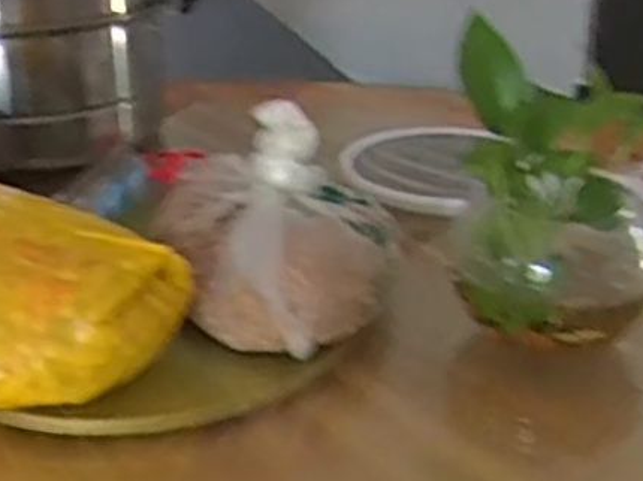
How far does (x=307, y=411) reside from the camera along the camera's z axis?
707 mm

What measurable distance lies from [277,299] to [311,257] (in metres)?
0.04

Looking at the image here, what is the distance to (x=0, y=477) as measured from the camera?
629 millimetres

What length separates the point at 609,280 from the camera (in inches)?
26.61

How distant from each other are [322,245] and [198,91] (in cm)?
67.1

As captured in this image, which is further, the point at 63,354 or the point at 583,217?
the point at 583,217

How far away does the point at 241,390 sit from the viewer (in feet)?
2.32

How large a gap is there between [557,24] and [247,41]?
1.841ft

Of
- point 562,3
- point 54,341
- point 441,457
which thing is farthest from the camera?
point 562,3

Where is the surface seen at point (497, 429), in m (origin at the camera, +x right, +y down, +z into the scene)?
(0.122, 0.131, 0.707)

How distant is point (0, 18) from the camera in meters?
1.01

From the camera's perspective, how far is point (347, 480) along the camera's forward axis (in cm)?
63.7

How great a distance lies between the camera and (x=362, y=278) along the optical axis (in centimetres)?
71.3

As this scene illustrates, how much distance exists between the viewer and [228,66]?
1.67 m

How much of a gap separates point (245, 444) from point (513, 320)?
20.0 cm

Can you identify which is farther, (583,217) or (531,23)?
(531,23)

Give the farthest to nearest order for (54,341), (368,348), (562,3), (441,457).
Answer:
(562,3), (368,348), (441,457), (54,341)

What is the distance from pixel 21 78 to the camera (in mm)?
1035

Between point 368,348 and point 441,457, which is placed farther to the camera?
point 368,348

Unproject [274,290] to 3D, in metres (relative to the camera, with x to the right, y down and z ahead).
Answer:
(-0.032, 0.034, 0.678)

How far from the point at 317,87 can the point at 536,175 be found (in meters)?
0.71

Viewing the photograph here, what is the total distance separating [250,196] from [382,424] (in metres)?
0.21

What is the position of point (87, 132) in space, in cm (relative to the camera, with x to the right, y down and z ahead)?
(-25.5, -11.8, 107.0)
